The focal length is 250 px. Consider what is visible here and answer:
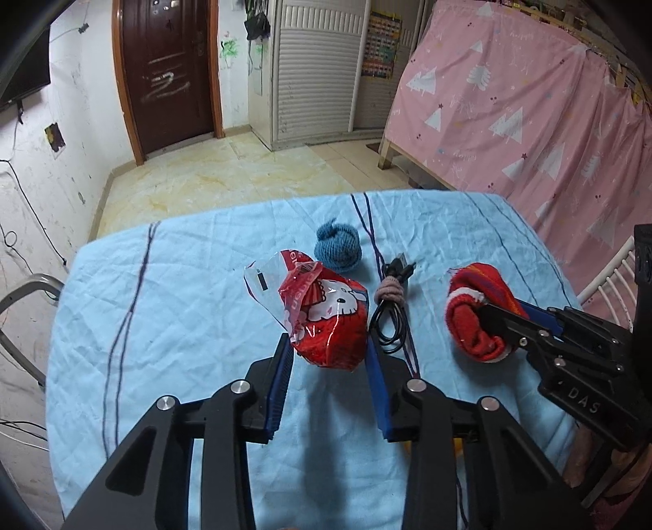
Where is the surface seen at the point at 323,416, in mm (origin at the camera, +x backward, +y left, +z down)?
(-127, 3, 79)

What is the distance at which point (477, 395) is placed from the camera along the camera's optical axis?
137mm

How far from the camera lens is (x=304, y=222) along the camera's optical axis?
217 millimetres

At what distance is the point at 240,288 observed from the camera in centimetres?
17.2

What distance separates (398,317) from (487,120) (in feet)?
4.75

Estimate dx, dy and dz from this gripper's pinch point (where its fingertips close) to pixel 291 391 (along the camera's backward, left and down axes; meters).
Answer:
(-0.003, 0.021, 0.031)

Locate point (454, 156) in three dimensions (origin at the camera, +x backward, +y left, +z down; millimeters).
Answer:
(-1205, -743, -705)

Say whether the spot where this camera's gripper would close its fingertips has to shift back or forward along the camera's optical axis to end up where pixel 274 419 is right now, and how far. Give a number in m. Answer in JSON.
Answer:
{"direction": "back", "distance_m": 0.060}

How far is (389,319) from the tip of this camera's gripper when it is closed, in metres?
0.06

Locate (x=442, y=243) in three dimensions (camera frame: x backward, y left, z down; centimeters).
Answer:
(-22.4, -11.2, -3.3)

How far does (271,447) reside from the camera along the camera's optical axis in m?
0.11

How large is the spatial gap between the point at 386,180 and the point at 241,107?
1536mm

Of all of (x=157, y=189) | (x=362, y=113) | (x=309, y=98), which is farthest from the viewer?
(x=362, y=113)

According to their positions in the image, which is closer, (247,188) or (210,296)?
(210,296)

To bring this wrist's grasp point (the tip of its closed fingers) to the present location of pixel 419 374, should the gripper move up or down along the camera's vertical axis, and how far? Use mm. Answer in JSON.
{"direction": "down", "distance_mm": 28}

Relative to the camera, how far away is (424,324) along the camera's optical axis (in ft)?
0.56

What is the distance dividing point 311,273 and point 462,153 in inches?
58.23

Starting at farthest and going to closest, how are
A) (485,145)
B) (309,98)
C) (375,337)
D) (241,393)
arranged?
(309,98) > (485,145) > (375,337) > (241,393)

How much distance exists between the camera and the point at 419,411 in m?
0.07

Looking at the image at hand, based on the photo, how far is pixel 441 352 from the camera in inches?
6.17

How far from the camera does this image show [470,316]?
0.13m

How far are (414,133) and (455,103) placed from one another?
365mm

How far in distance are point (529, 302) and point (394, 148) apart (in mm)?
1680

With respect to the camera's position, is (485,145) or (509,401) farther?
(485,145)

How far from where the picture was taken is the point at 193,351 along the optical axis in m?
0.14

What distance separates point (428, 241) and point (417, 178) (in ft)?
5.29

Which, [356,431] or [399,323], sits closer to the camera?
[356,431]
